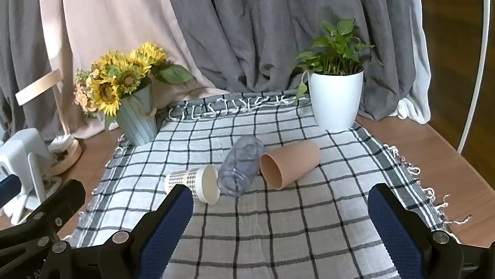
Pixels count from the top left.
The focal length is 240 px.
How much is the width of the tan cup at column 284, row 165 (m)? 0.067 metres
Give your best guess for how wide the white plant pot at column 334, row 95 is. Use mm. 123 millimetres
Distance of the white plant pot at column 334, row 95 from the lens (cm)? 56.2 centimetres
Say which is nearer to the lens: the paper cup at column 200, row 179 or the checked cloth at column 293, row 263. the checked cloth
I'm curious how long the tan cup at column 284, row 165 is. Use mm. 122 millimetres
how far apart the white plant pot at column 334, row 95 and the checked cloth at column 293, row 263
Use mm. 381 millimetres
